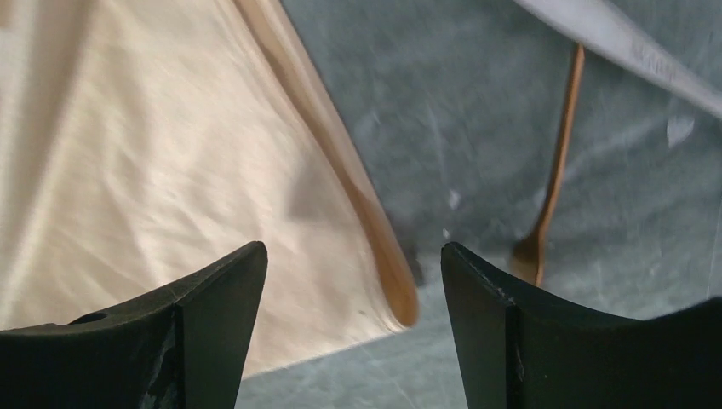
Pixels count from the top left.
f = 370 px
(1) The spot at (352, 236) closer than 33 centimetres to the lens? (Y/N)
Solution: Y
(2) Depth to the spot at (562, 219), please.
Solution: The spot at (562, 219) sits about 14.2 centimetres away.
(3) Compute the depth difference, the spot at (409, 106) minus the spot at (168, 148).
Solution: Approximately -3.0 centimetres.
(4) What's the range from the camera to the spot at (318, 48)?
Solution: The depth is 14.2 centimetres.
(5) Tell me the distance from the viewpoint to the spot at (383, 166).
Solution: Roughly 15.1 centimetres.
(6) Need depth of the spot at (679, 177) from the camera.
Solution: I'd estimate 12.9 centimetres.
